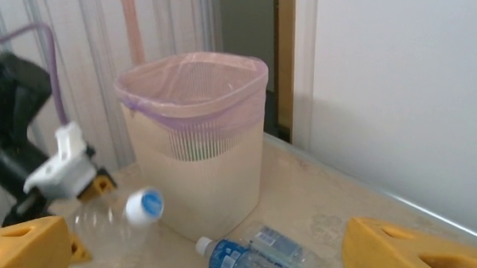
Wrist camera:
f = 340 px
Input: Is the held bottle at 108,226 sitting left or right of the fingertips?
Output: Left.
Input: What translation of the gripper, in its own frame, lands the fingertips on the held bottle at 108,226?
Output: Left by 105 mm / down by 199 mm / forward by 195 mm.
